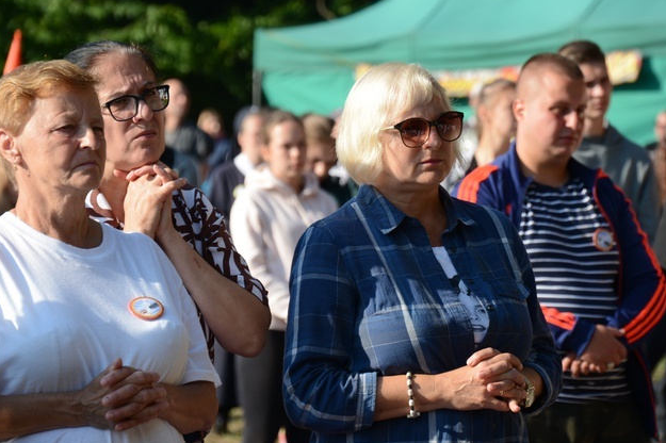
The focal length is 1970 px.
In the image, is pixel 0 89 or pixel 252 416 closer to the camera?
pixel 0 89

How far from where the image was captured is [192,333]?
5.09 metres

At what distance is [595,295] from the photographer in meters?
7.28

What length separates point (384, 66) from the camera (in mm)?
5779

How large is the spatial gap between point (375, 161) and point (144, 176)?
675 millimetres

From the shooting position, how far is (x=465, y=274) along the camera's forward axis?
18.1ft

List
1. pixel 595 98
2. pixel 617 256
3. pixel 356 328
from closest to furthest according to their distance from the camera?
pixel 356 328 < pixel 617 256 < pixel 595 98

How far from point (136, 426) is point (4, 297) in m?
0.46

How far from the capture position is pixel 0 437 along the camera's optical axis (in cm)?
447

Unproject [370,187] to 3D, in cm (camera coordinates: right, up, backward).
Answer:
(11, 10, -578)

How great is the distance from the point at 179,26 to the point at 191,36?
264 mm

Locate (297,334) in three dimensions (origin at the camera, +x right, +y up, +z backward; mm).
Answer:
(-95, -307, -5325)

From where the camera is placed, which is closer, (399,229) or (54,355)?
(54,355)

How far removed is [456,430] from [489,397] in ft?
0.45

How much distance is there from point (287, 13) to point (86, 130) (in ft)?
98.1

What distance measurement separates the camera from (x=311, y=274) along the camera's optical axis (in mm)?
5349

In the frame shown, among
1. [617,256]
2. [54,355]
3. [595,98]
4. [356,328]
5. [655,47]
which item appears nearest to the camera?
[54,355]

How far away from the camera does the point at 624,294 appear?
7406 mm

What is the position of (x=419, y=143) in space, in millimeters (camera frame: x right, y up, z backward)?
(245, 222, -5579)

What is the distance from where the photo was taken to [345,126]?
19.1ft

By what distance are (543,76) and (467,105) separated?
12273 millimetres

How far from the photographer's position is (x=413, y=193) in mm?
5683

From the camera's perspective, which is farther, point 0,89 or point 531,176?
point 531,176
